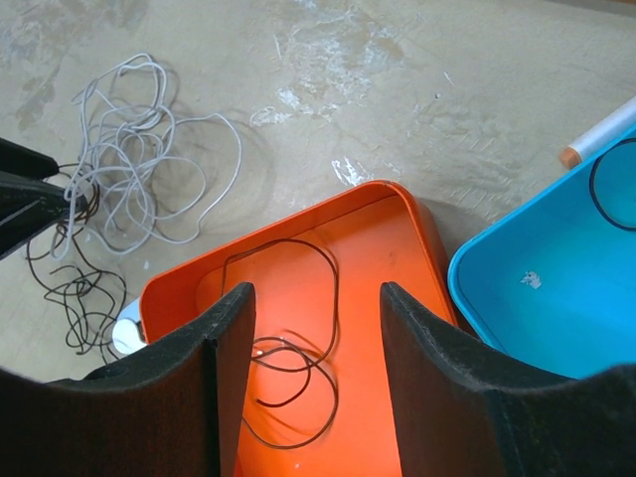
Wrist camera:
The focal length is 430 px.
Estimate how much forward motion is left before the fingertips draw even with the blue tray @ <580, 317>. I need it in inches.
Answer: 1.2 inches.
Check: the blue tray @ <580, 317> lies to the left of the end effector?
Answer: No.
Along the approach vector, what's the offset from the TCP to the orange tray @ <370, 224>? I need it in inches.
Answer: 4.0 inches.
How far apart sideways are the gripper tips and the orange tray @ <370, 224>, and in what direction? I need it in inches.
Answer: Right 1.3 inches.
